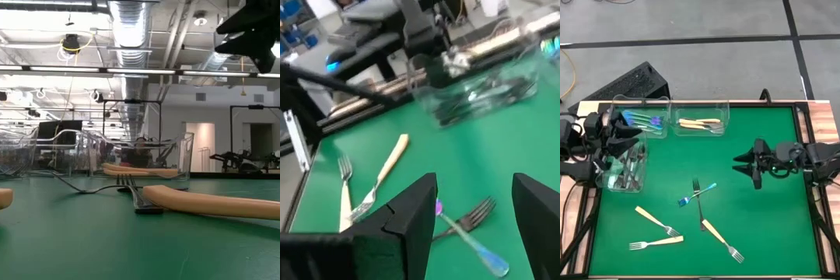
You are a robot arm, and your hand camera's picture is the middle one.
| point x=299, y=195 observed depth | 0.56 m |
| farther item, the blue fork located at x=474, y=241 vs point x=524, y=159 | point x=524, y=159 |
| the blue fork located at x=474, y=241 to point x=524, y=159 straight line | 0.15 m |
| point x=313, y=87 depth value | 0.69 m |
